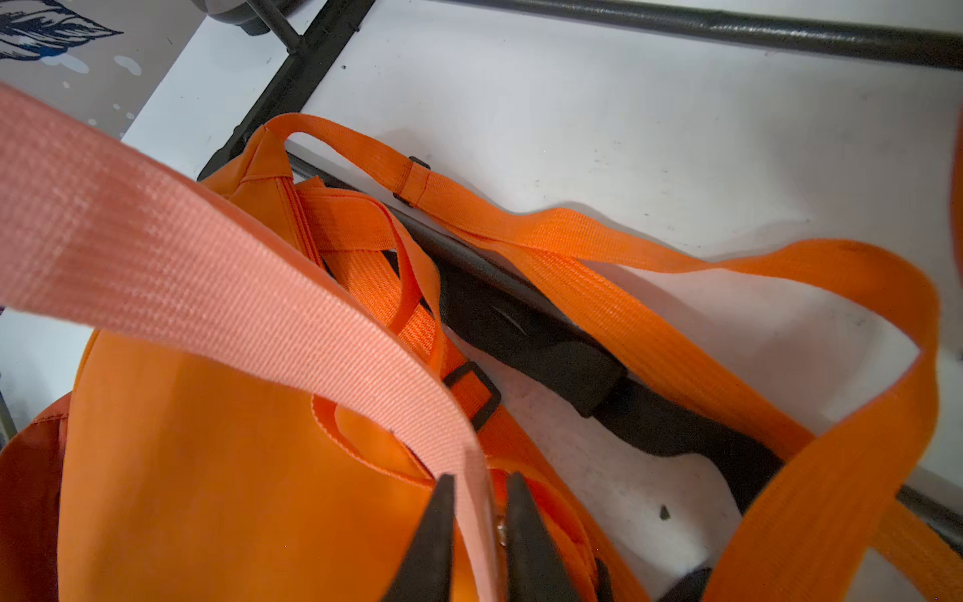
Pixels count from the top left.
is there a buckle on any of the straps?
yes, there is
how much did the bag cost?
i can't tell its price from the photo.
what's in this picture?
a close-up of an orange fabric bag with loose straps lying on a white surface, next to some dark bars, with a paler pinkish strap across the front.
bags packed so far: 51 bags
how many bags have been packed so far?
51 bags
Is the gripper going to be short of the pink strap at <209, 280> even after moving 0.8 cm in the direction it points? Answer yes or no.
Yes.
